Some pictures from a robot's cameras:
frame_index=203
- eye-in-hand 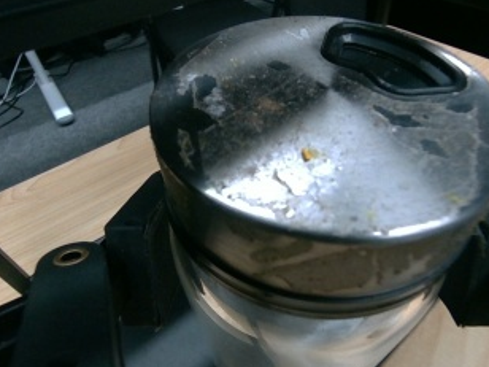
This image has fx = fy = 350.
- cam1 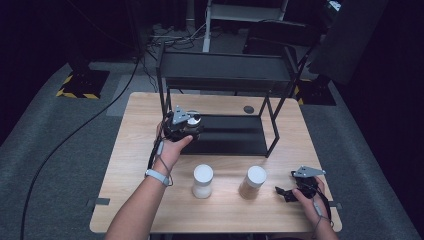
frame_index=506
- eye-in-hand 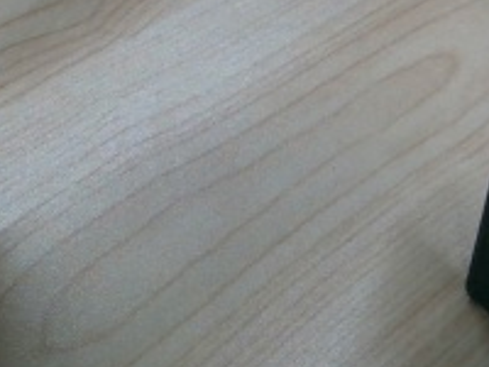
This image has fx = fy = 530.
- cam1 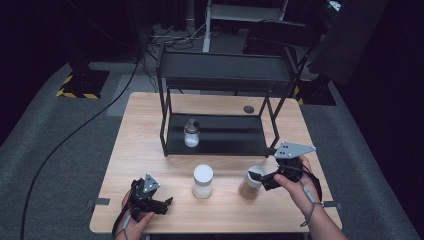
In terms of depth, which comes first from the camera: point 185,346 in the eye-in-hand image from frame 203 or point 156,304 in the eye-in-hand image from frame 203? point 156,304 in the eye-in-hand image from frame 203
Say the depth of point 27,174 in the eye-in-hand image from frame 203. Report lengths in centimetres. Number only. 146.0
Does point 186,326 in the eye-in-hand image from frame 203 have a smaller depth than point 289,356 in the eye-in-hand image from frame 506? No.
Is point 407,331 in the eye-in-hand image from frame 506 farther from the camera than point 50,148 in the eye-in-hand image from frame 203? No.
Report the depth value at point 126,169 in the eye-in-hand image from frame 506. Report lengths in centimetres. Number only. 13.2
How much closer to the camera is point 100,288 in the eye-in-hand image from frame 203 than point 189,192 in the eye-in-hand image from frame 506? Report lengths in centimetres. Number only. 6.7
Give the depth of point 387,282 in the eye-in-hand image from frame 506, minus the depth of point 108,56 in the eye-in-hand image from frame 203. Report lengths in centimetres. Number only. -214.2
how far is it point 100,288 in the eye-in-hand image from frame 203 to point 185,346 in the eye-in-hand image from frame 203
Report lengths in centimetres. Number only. 15.8
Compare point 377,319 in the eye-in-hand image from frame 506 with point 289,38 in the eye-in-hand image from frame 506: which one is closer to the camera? point 377,319 in the eye-in-hand image from frame 506
